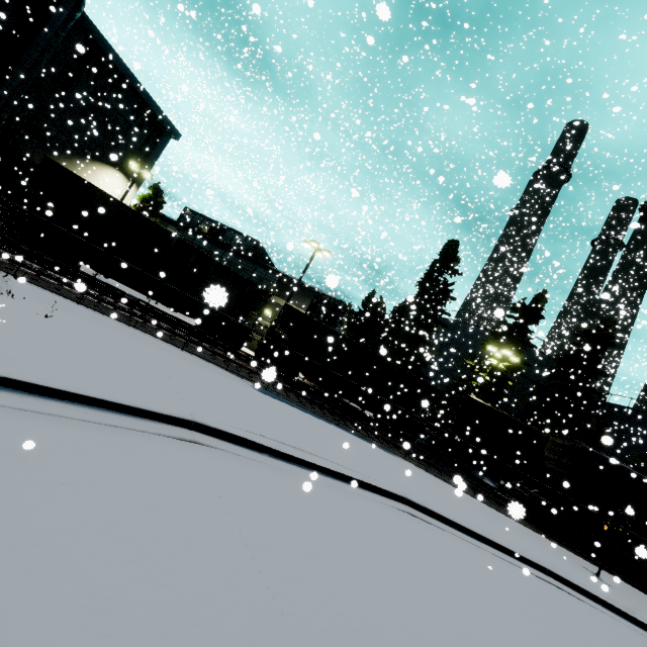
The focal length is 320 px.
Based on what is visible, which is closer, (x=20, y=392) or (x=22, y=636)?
(x=22, y=636)

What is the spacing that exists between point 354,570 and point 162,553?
2970 millimetres

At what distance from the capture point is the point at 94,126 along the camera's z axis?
27422 mm

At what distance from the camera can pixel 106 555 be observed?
301cm

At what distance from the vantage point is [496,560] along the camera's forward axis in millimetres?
9086

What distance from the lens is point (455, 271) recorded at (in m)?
33.4

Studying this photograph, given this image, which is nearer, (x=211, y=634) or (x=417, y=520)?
(x=211, y=634)

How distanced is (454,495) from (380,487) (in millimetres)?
6378

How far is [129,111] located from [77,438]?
3523cm

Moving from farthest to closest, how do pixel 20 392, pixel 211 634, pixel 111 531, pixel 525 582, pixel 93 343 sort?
1. pixel 525 582
2. pixel 93 343
3. pixel 20 392
4. pixel 111 531
5. pixel 211 634

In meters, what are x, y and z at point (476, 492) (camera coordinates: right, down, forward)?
(8.16, 9.02, 17.23)

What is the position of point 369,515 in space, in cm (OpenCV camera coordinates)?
(105, 436, 736)

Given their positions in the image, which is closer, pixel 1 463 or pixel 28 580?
pixel 28 580

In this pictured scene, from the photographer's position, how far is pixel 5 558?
2.54m

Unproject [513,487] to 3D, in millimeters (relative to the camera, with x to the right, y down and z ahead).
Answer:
(12213, 10585, 20844)

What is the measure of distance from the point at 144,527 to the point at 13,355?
12.4 ft

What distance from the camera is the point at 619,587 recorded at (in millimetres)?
12922

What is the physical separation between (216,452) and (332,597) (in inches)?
129

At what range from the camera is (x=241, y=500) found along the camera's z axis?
16.8 feet

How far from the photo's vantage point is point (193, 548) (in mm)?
3660

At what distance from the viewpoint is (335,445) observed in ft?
35.6

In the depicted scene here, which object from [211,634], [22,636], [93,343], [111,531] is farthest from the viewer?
[93,343]

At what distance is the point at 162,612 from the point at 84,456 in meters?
2.31
